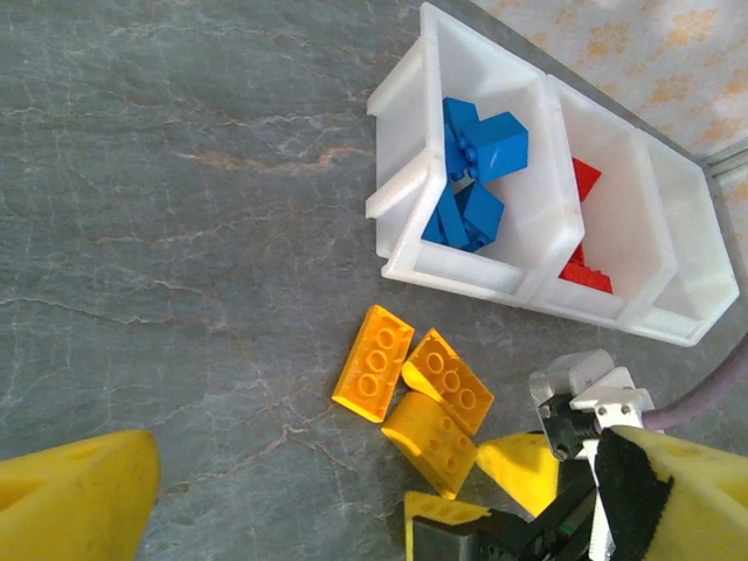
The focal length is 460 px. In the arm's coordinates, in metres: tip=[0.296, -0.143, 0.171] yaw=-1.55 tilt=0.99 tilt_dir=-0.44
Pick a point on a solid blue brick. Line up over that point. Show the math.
Solid blue brick: pixel (494, 143)
Where the gripper would land: (191, 462)
Error right in the picture ≈ 0.160 m
Error up in the picture ≈ 0.209 m
Picture right, in the arm's axes = (cos(yaw), sin(yaw)) = (cos(-1.55), sin(-1.55)) = (0.021, -1.000)
Picture up, in the arm's axes = (-sin(yaw), cos(yaw)) = (1.000, 0.021)
Move = error right × picture right + error up × picture up = 0.160 × (0.021, -1.000) + 0.209 × (1.000, 0.021) = (0.212, -0.156) m
Target = tip + move = (0.296, -0.143) + (0.212, -0.156) = (0.508, -0.299) m
Distance to move = √(0.212² + (-0.156)²) = 0.263 m
Already lined up (within 0.02 m)? 0.263 ≥ 0.02, so no
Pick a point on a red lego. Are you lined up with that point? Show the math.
Red lego: pixel (586, 174)
Where the gripper would land: (191, 462)
Error right in the picture ≈ 0.303 m
Error up in the picture ≈ 0.248 m
Picture right, in the arm's axes = (cos(yaw), sin(yaw)) = (cos(-1.55), sin(-1.55)) = (0.021, -1.000)
Picture up, in the arm's axes = (-sin(yaw), cos(yaw)) = (1.000, 0.021)
Move = error right × picture right + error up × picture up = 0.303 × (0.021, -1.000) + 0.248 × (1.000, 0.021) = (0.254, -0.298) m
Target = tip + move = (0.296, -0.143) + (0.254, -0.298) = (0.550, -0.441) m
Distance to move = √(0.254² + (-0.298)²) = 0.392 m
Lined up (within 0.02 m)? 0.392 ≥ 0.02, so no
